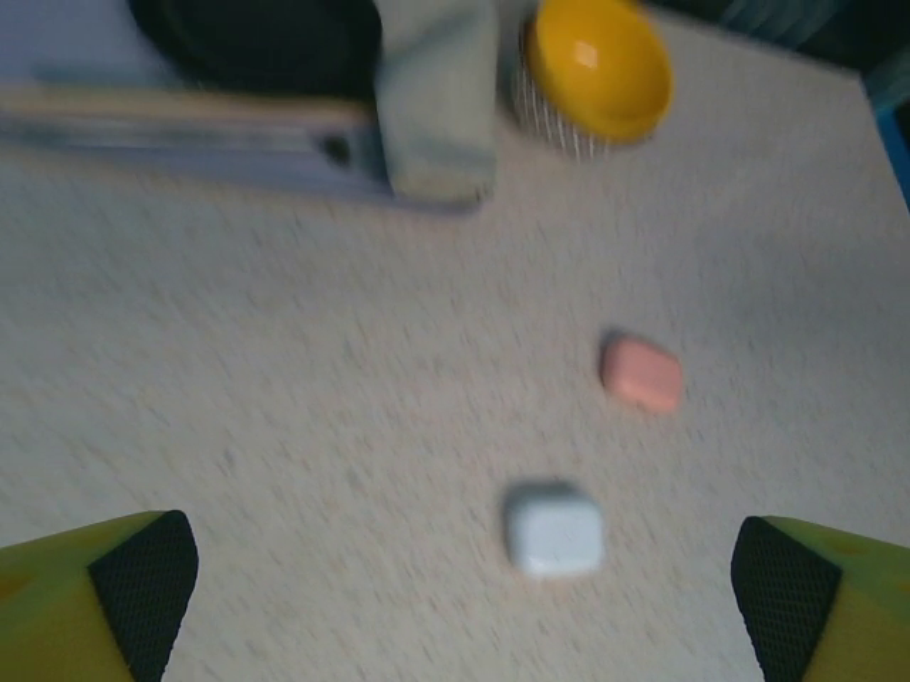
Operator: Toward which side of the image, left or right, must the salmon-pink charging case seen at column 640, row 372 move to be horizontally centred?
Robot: Left
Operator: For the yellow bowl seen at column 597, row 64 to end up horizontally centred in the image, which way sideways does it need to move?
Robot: Left
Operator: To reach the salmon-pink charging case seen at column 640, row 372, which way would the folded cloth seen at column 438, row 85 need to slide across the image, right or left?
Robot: Right
